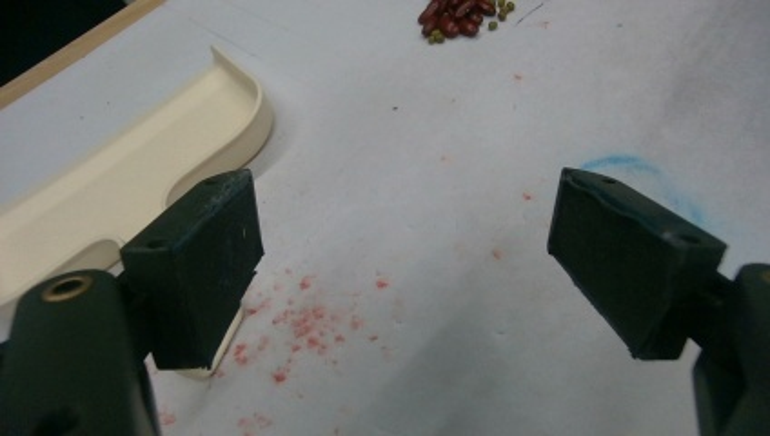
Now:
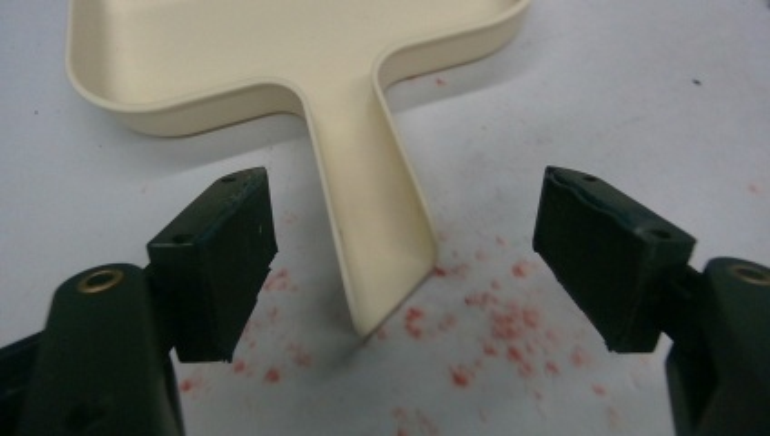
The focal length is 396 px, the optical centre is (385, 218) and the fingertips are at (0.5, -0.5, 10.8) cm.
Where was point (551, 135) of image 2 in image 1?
[309, 186]
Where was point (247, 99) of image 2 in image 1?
[89, 257]
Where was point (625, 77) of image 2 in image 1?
[349, 125]
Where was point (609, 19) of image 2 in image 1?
[332, 94]
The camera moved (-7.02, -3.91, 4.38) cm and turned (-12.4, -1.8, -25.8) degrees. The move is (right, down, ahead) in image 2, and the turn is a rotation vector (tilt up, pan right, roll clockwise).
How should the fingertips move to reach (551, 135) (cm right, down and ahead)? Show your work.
Match in image 1: (309, 186)
Lens distortion: small
Without the rotation = (309, 186) rotated by (12.4, 1.8, 25.8) degrees = (360, 71)
Shift in x = 360 - 551 = -191 px
Pixels from centre = 360 - 385 = -25 px
Depth = (focal length * move right - pixels from centre * move ahead) / shift = (396 * (-7.02) - (-25) * 4.38) / (-191) = (-2779.92 - (-109.5)) / (-191) = -2670.42 / (-191) = 14.0 cm
Right of the camera = (x - centre x) * depth / focal length = (551 - 385) * 14.0 / 396 = 5.9 cm
Down from the camera = (y - centre y) * depth / focal length = (135 - 218) * 14.0 / 396 = -2.9 cm
Offset = (right, down, depth) - fingertips = (5.9, -2.9, 14.0) - (0.5, -0.5, 10.8) = (5.4, -2.4, 3.2) cm
If I closed now, would that point be between the fingertips? no
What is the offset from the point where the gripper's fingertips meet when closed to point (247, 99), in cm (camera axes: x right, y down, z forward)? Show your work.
Match in image 1: (89, 257)
Lens distortion: small
Without the rotation = (89, 257) rotated by (12.4, 1.8, 25.8) degrees = (129, 41)
Shift in x = 129 - 247 = -118 px
Pixels from centre = 129 - 385 = -256 px
Depth = (focal length * move right - pixels from centre * move ahead) / shift = (396 * (-7.02) - (-256) * 4.38) / (-118) = (-2779.92 - (-1121.28)) / (-118) = -1658.64 / (-118) = 14.1 cm
Right of the camera = (x - centre x) * depth / focal length = (247 - 385) * 14.1 / 396 = -4.9 cm
Down from the camera = (y - centre y) * depth / focal length = (99 - 218) * 14.1 / 396 = -4.2 cm
Offset = (right, down, depth) - fingertips = (-4.9, -4.2, 14.1) - (0.5, -0.5, 10.8) = (-5.4, -3.7, 3.3) cm
If I closed now, would that point be between the fingertips? no
